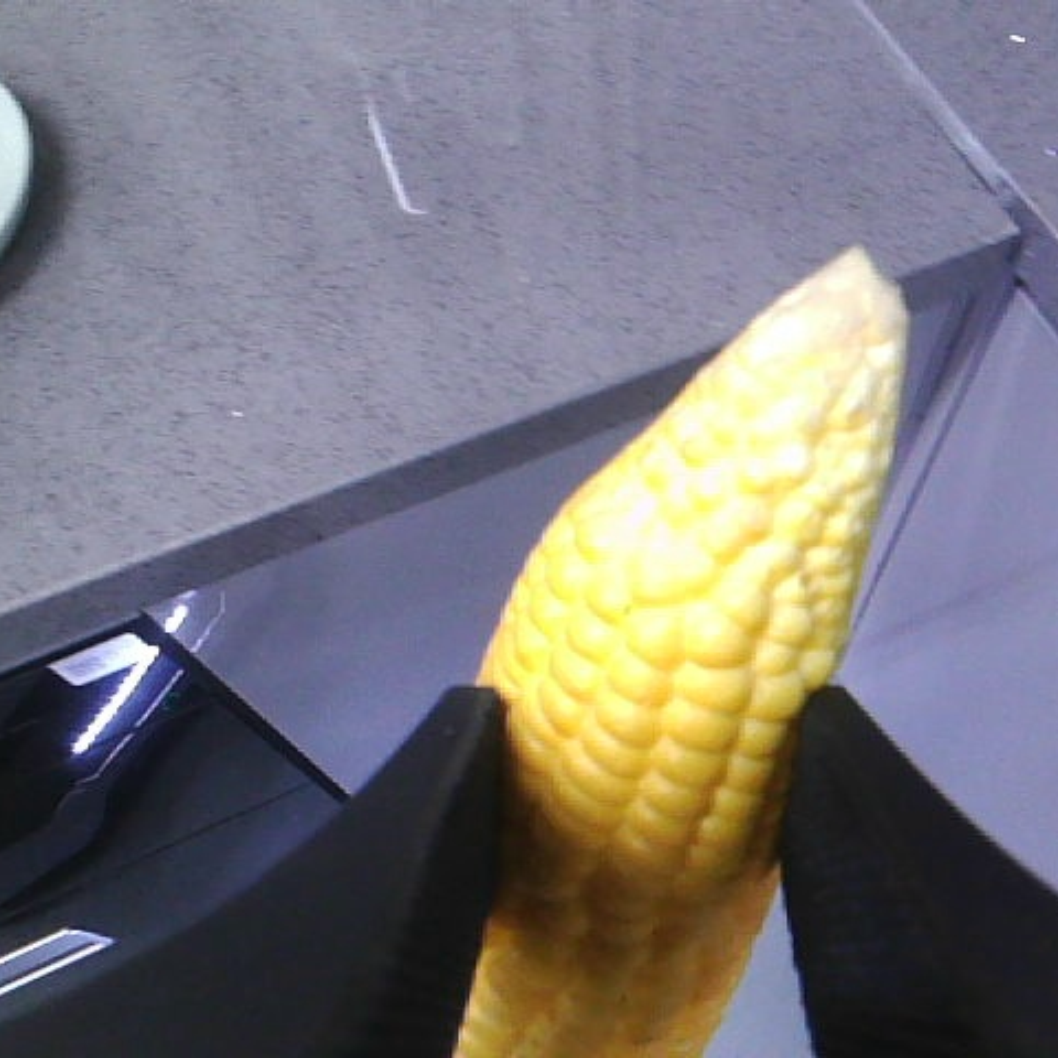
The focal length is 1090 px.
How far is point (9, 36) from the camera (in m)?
0.612
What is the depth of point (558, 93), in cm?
56.6
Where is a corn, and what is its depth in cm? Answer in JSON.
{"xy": [677, 616], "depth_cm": 10.4}
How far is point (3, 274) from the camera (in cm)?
52.0
